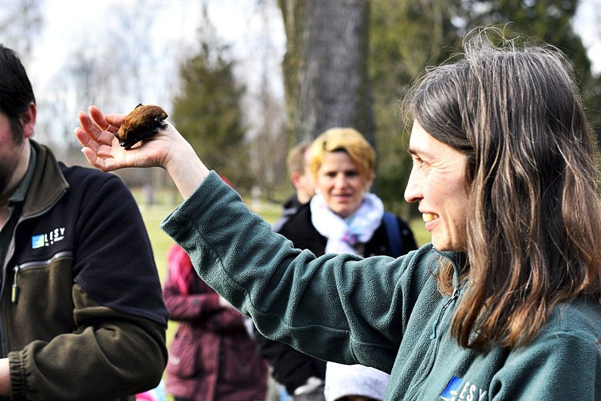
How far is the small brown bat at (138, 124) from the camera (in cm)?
199.6
